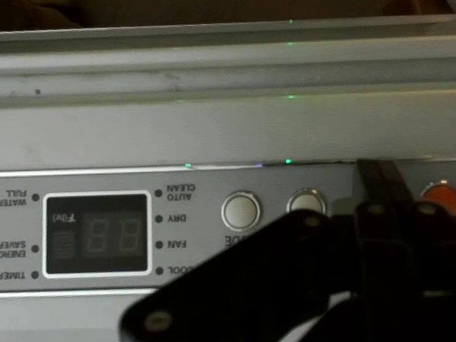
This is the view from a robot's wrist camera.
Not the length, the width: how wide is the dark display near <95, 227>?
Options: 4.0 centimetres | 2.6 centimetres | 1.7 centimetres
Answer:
4.0 centimetres
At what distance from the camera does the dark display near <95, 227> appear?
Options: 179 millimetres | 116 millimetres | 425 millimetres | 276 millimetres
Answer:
179 millimetres
